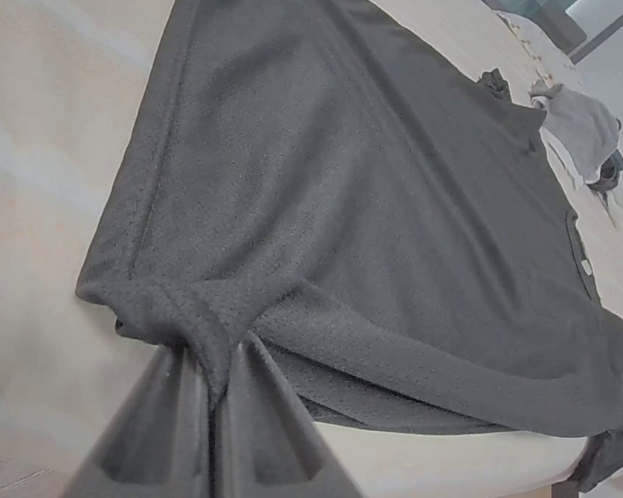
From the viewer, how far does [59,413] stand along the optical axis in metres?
0.095

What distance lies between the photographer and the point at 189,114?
5.70 inches

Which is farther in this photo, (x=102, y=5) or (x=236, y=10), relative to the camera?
(x=236, y=10)

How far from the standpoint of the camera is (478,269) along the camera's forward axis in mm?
257

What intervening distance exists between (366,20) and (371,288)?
0.255m

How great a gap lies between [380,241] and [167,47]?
0.139m

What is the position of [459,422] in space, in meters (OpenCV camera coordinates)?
(0.078, 0.092, 0.203)

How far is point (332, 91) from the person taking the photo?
0.218m

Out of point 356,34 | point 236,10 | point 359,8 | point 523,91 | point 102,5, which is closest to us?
point 102,5

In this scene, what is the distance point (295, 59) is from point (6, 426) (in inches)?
8.49

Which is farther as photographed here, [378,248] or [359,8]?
[359,8]

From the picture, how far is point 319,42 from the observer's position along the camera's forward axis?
23.2cm

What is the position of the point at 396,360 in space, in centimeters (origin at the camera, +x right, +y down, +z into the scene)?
(3.6, 4.7, 17.0)

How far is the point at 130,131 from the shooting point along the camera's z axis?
0.130 metres

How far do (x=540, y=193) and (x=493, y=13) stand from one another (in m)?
1.172

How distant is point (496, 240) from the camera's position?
0.285 metres

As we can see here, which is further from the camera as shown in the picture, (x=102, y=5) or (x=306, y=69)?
(x=306, y=69)

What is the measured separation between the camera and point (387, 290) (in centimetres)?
18.7

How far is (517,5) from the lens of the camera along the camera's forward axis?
1655 millimetres

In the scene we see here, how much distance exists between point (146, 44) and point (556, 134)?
80.1 cm

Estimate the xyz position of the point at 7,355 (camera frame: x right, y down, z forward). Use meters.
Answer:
(-0.080, 0.035, 0.088)

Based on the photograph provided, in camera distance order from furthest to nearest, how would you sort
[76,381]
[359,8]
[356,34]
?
[359,8], [356,34], [76,381]

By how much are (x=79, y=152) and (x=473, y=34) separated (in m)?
0.835
